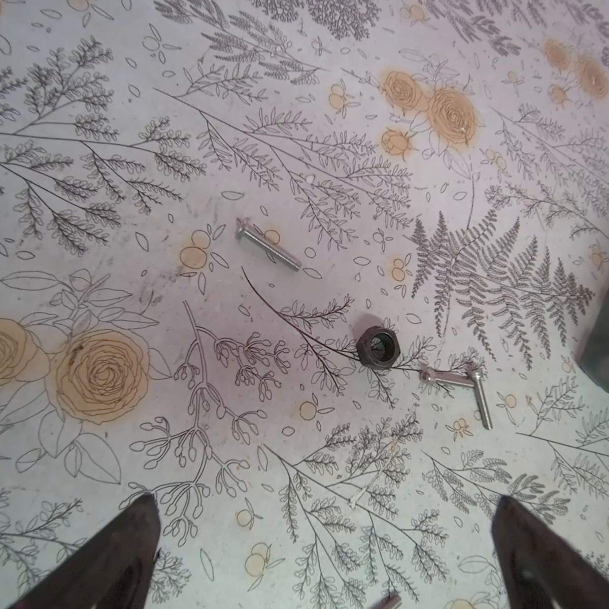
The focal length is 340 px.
the black hex nut at pixel (377, 345) horizontal side vs hand: Right.
distance from camera to the black hex nut at pixel (377, 345): 19.6cm.
